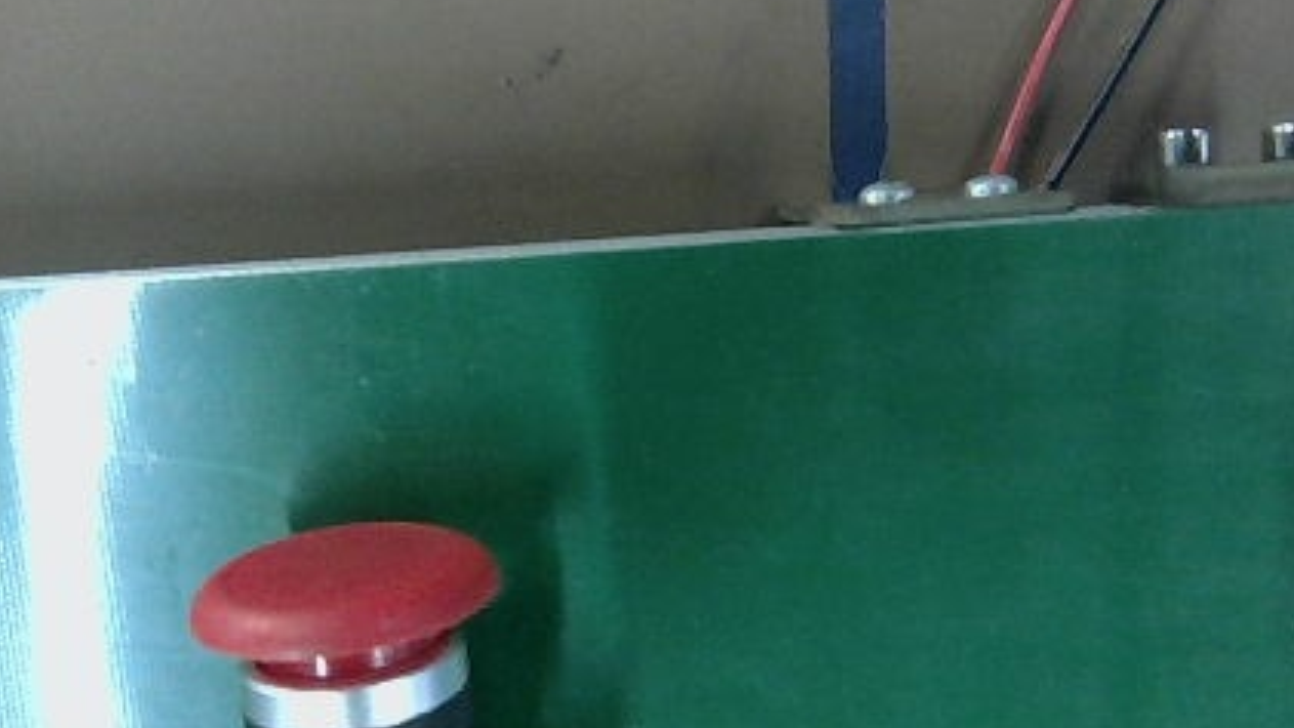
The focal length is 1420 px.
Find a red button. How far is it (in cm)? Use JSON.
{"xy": [336, 606], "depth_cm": 17.8}
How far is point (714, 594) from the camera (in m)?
0.201
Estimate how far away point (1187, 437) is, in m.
0.195
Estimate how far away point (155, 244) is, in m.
0.264
